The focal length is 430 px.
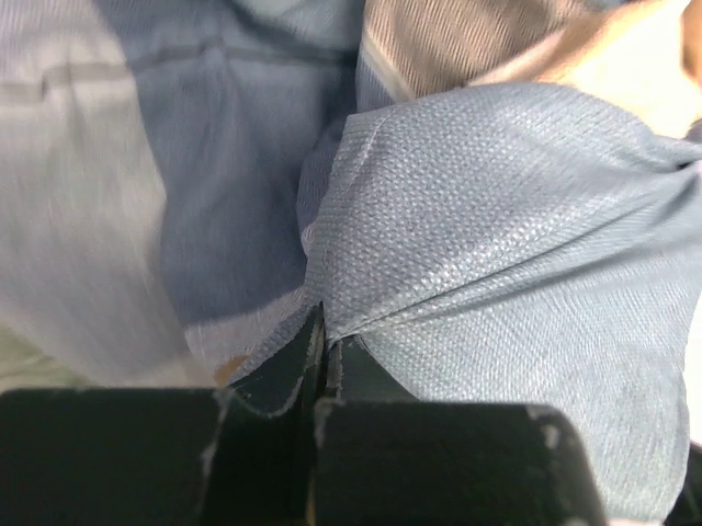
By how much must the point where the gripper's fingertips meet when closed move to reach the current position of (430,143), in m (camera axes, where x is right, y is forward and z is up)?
(0.034, 0.001, 0.061)

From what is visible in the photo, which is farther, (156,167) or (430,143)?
(156,167)

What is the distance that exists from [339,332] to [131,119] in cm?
19.3

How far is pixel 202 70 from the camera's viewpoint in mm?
251

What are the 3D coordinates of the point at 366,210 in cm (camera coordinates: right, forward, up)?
(0.6, 14.0, 1.8)

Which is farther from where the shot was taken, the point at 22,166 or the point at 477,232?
the point at 22,166

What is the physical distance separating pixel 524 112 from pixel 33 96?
22.4cm

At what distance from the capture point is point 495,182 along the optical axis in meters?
0.144

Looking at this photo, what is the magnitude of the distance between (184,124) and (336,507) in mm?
263

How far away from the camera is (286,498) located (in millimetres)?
63

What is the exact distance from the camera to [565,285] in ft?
0.523

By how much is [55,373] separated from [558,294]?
25.7cm

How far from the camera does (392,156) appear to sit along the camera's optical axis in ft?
0.490

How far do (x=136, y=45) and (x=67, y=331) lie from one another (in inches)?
6.33

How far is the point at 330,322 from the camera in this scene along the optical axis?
0.124 metres

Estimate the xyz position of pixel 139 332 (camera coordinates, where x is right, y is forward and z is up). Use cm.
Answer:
(-12.8, 26.0, -4.1)

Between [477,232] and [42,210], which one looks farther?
[42,210]

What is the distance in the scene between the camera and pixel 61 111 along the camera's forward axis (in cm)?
21.4

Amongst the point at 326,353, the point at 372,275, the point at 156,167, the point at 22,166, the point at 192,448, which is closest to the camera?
the point at 192,448

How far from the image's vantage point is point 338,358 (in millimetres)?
96

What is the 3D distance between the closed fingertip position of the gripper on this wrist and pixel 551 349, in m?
0.082

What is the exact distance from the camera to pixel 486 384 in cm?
14.7

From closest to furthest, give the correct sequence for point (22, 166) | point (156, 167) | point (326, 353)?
point (326, 353) < point (22, 166) < point (156, 167)

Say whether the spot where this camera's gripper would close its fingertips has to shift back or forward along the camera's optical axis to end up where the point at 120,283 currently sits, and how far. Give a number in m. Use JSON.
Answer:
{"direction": "forward", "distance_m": 0.098}

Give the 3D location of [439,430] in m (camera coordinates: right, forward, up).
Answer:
(0.007, 0.032, -0.012)

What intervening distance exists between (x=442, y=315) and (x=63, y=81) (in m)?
0.217

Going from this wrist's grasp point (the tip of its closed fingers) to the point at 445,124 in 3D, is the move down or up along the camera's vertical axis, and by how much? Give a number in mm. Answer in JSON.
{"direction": "up", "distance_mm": 68}
